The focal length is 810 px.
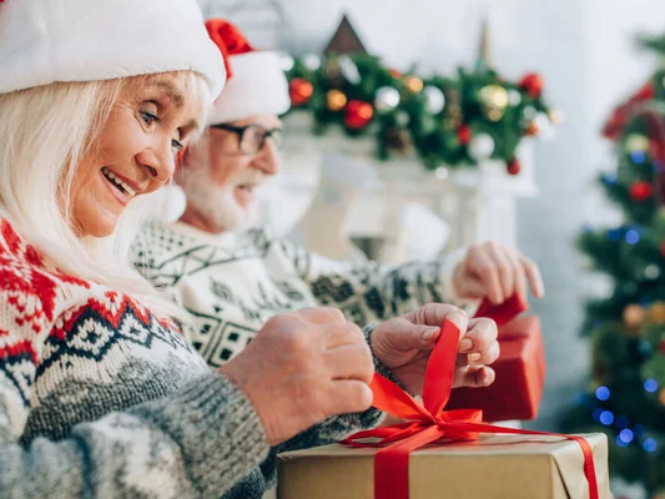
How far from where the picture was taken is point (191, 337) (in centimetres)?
140

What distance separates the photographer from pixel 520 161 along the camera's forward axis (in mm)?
3165

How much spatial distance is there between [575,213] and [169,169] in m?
3.53

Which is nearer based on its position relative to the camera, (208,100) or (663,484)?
(208,100)

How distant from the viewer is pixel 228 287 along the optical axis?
1528 mm

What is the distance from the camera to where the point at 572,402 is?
3.94 m

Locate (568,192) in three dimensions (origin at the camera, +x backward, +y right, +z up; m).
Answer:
(-4.18, 1.23, 0.30)

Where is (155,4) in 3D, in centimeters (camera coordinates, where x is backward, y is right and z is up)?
(-97, -21, 30)

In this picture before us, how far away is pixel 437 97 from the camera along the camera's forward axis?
9.01 ft

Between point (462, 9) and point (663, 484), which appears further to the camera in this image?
point (462, 9)

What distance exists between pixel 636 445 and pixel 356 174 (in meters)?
1.78

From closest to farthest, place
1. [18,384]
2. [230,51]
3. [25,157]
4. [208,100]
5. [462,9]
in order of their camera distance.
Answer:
1. [18,384]
2. [25,157]
3. [208,100]
4. [230,51]
5. [462,9]

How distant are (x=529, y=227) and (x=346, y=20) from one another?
1560 mm

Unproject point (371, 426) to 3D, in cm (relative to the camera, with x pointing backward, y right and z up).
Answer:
(-102, 5, -22)

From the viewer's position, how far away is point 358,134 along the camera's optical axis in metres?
2.71

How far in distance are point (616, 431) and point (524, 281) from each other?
2.20 meters

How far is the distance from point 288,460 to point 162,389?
5.6 inches

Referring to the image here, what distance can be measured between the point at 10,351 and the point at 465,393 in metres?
0.75

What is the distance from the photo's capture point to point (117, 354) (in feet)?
2.51

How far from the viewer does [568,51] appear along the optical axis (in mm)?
4217

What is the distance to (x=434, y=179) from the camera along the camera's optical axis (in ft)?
9.95

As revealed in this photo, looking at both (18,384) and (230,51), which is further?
(230,51)

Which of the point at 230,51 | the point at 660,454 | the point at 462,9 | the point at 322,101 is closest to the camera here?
the point at 230,51
